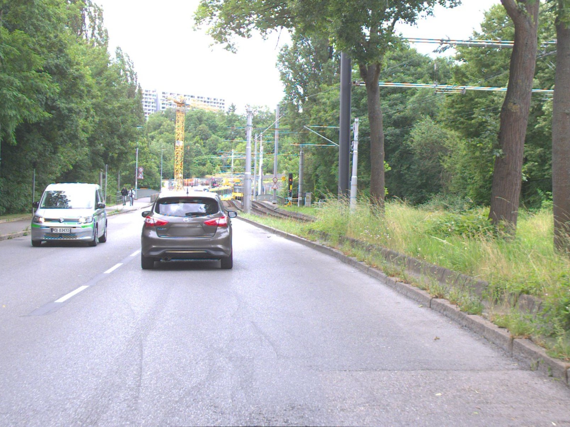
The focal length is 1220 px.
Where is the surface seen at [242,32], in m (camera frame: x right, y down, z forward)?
(-1.11, -4.64, 31.39)

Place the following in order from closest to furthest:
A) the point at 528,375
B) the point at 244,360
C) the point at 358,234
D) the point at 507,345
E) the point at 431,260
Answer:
the point at 528,375
the point at 244,360
the point at 507,345
the point at 431,260
the point at 358,234

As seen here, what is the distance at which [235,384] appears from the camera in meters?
9.61

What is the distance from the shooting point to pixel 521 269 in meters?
14.5

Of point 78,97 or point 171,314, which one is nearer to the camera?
point 171,314

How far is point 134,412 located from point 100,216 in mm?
26650

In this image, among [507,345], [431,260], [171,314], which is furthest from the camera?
[431,260]

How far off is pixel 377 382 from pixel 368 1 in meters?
17.2

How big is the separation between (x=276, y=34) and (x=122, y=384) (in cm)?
2728

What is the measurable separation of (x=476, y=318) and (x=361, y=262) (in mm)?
11649

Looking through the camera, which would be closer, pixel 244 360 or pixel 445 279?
pixel 244 360

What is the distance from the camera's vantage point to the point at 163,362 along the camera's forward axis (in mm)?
10831

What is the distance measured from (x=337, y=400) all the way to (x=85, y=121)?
43921 mm

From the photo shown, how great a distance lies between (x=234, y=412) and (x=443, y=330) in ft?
18.1

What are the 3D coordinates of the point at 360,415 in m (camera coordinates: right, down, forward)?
(0.53, 1.39, 8.48)

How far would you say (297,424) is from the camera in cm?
816

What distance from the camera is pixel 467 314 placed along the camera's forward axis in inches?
552

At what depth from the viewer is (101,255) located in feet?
94.2

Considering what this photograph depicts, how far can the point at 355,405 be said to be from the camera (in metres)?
8.78

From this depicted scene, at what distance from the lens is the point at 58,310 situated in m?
15.4

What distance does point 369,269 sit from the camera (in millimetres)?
23660

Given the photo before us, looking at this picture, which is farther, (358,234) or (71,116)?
(71,116)

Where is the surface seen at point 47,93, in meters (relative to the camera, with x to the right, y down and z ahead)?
(-10.31, -5.20, 52.82)
